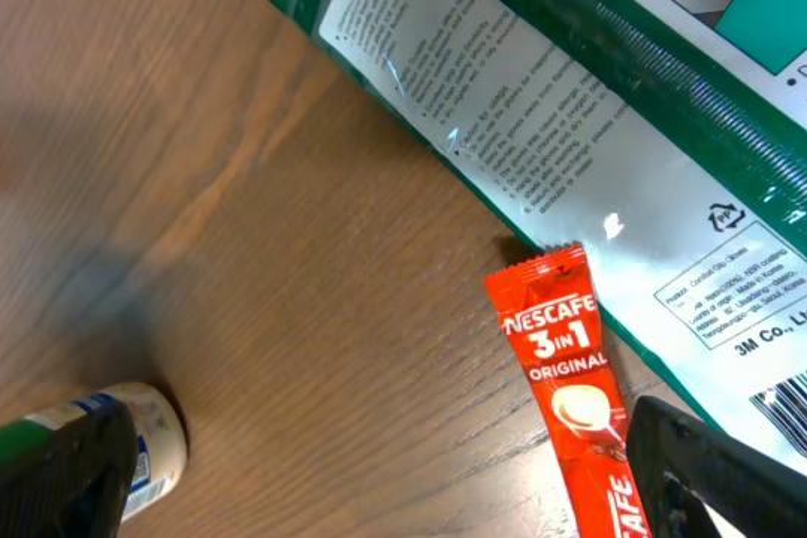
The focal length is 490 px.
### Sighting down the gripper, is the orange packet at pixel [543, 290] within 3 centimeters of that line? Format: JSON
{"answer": false}

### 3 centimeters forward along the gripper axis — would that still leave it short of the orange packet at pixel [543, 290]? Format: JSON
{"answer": true}

